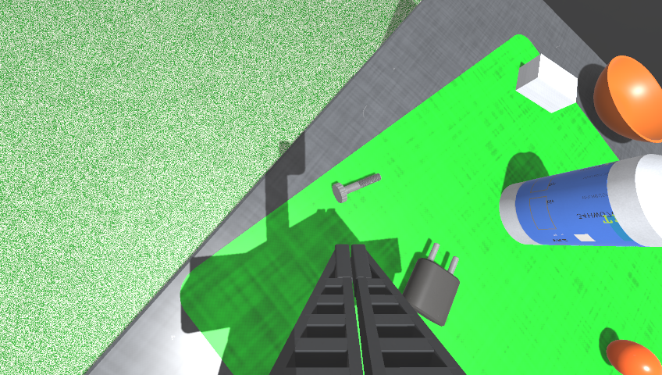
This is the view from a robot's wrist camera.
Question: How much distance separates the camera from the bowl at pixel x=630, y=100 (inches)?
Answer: 12.0 in

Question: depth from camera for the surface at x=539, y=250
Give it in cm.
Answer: 22.3 cm

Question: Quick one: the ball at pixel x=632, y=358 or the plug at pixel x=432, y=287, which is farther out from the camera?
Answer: The ball

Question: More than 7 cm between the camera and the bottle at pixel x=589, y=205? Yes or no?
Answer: Yes

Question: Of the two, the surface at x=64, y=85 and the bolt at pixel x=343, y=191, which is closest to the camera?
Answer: The bolt at pixel x=343, y=191

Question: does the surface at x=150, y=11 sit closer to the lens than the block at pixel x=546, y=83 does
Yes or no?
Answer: No

